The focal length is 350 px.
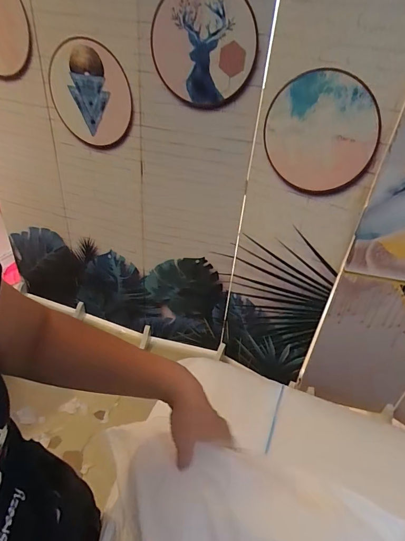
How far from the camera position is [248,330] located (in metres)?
1.496

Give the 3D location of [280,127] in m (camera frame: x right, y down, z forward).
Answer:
(0.247, -0.454, 1.103)

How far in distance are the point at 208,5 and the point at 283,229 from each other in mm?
680

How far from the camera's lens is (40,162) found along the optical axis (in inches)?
50.44

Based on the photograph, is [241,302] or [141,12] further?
[241,302]

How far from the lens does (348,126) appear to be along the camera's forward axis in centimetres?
97.0

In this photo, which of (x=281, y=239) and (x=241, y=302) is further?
(x=241, y=302)

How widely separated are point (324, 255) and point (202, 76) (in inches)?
26.96

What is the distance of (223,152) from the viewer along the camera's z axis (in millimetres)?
1177

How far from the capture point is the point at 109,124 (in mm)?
1150

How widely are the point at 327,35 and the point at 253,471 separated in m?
0.999

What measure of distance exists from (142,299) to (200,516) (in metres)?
1.155

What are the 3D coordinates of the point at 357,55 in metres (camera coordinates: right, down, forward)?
(0.394, -0.547, 0.882)

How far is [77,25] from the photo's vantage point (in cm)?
99.2

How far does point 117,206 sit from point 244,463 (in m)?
1.062

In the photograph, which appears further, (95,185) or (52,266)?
(52,266)

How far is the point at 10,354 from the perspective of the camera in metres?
0.387

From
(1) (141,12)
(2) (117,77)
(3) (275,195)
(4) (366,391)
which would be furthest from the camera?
(4) (366,391)

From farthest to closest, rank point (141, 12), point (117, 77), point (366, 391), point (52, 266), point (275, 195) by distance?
1. point (52, 266)
2. point (366, 391)
3. point (275, 195)
4. point (117, 77)
5. point (141, 12)

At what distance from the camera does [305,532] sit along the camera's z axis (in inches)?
17.37

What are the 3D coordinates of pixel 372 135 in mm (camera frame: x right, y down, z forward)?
(462, -366, 941)

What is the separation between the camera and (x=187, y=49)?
98.3cm

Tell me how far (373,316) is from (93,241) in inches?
43.81
